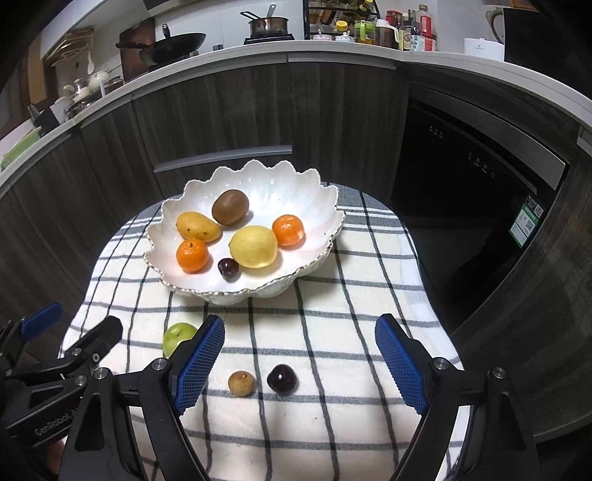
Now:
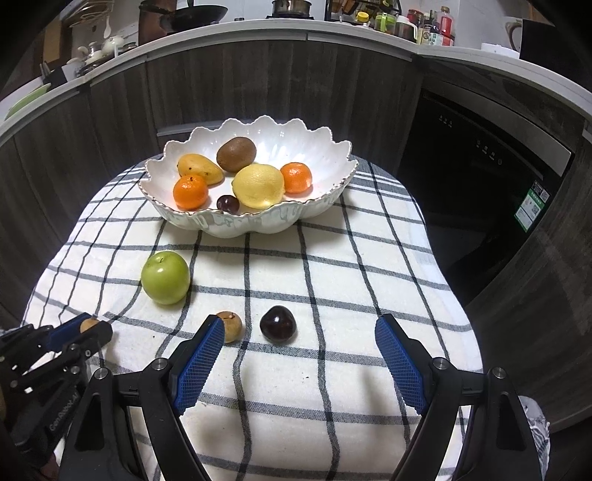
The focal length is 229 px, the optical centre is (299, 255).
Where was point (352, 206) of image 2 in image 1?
[345, 250]
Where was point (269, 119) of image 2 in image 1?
[258, 164]
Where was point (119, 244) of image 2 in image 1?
[135, 306]
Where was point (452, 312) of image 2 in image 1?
[440, 348]
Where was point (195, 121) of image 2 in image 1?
[189, 155]
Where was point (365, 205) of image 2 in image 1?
[357, 248]
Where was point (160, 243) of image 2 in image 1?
[173, 305]
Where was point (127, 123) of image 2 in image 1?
[123, 162]
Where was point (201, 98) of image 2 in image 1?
[192, 133]
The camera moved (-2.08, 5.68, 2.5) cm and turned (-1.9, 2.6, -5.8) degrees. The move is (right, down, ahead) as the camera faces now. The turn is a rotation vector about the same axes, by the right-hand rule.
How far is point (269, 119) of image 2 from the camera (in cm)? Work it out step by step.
In image 1: (258, 164)
Lens distortion: too large to triangulate
Depth by eye ≈ 35.9 cm
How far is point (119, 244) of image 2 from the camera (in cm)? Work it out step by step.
In image 1: (135, 306)
Lens distortion: too large to triangulate
Depth by eye ≈ 23.4 cm
